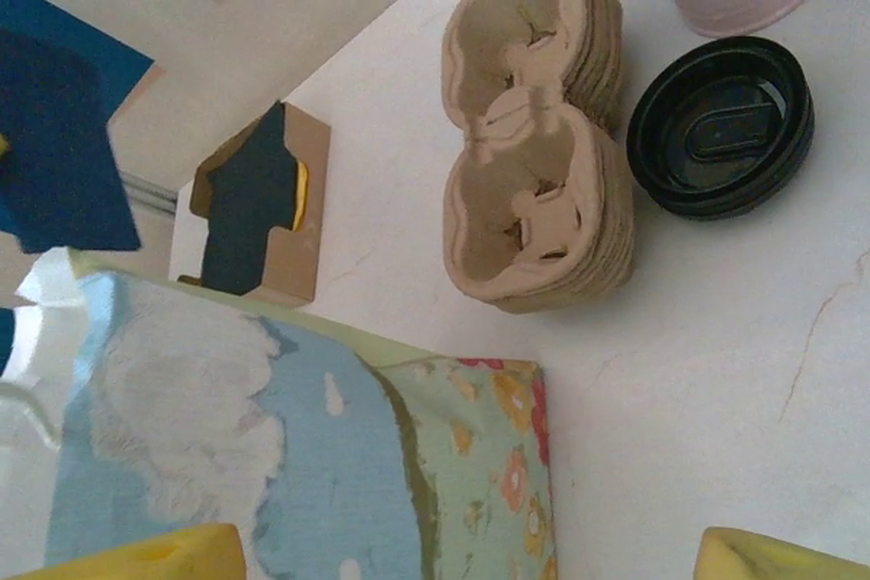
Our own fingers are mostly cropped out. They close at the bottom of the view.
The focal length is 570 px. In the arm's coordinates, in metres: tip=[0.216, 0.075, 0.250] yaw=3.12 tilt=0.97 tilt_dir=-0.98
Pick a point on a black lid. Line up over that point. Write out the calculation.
Black lid: at (721, 127)
Going straight down, the gripper lands at: (792, 526)
Error right in the image: about 0.000 m
Error up in the image: about 0.206 m
Image right, in the arm's axes = (cos(yaw), sin(yaw)) = (cos(3.12), sin(3.12)) = (-1.000, 0.022)
Image up, in the arm's axes = (-sin(yaw), cos(yaw)) = (-0.022, -1.000)
Move = error right * image right + error up * image up = 0.000 * (-1.000, 0.022) + 0.206 * (-0.022, -1.000) = (-0.005, -0.206) m
Goal = tip + move = (0.216, 0.075) + (-0.005, -0.206) = (0.211, -0.131) m
Distance to move = sqrt((-0.005)^2 + (-0.206)^2) = 0.206 m
Already lined up (within 0.02 m)? 0.206 >= 0.02, so no
